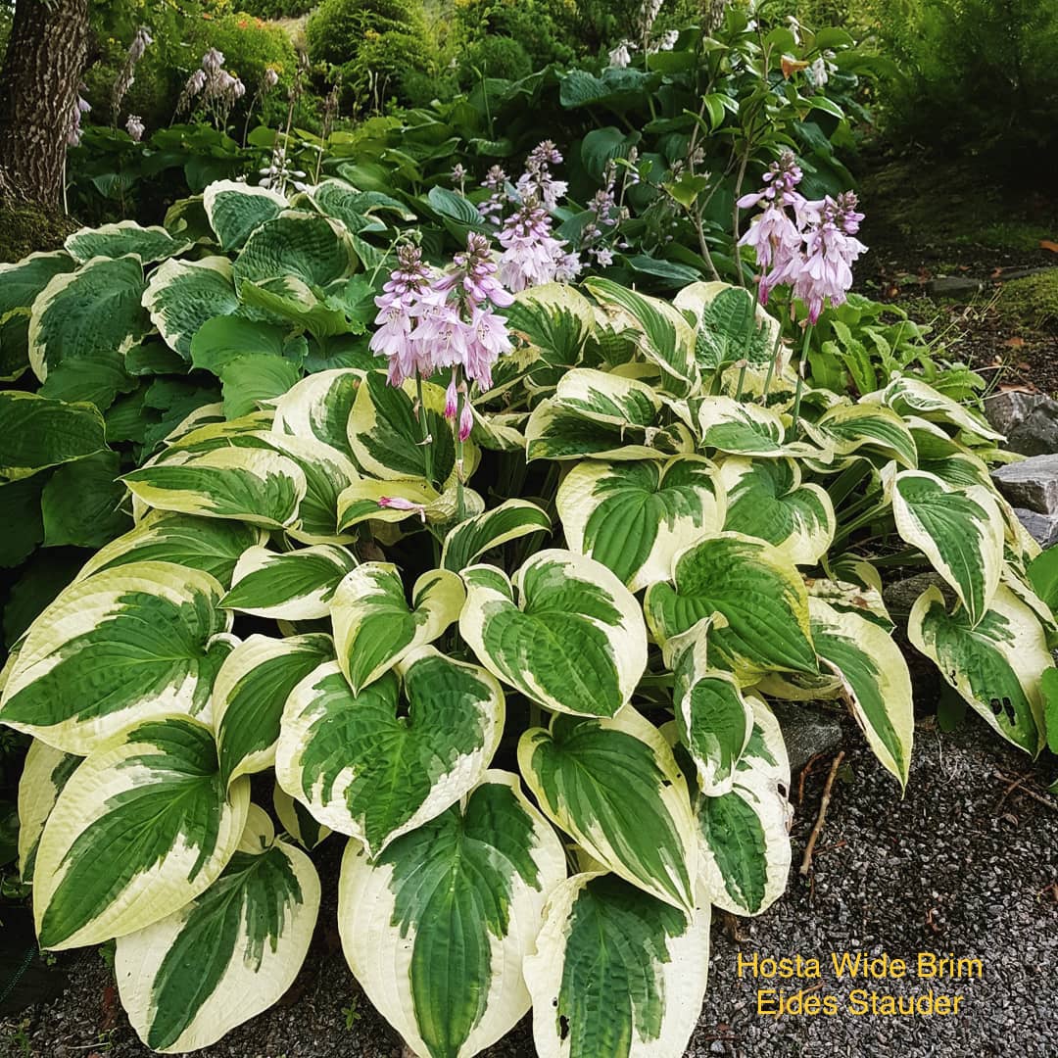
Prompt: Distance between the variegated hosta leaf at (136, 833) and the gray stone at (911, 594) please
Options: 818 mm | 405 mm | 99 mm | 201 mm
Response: 818 mm

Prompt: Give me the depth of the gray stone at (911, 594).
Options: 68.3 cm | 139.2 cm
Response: 139.2 cm

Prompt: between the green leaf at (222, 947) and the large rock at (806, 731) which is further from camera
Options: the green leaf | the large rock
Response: the large rock

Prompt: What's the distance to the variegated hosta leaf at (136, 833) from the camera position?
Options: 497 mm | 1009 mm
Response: 1009 mm

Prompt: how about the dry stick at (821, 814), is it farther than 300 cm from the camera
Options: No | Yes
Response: No

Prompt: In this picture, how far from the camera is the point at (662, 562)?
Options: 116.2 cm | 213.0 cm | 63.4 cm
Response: 116.2 cm

